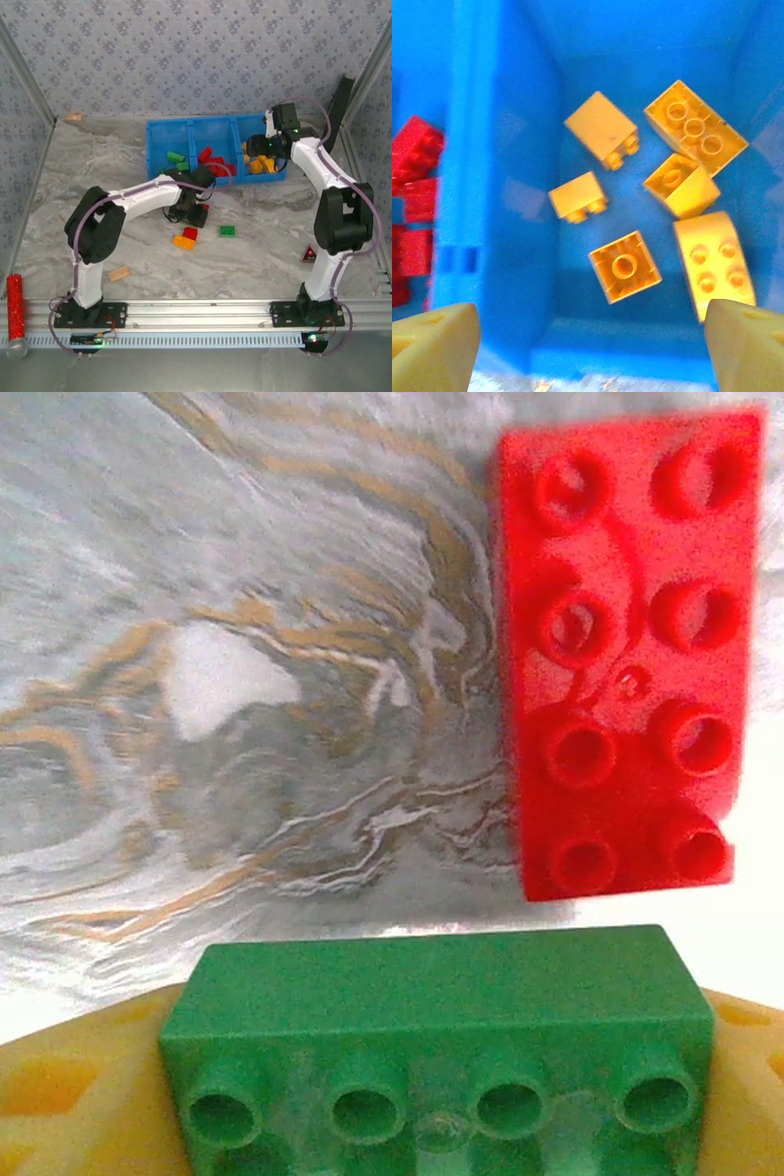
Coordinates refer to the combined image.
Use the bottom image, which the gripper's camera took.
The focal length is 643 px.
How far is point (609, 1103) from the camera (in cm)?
7.2
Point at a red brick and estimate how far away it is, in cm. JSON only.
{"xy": [626, 653], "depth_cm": 8.4}
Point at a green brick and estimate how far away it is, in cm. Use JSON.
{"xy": [443, 1021], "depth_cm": 7.0}
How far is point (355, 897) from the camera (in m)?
0.116
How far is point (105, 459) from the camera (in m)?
0.093
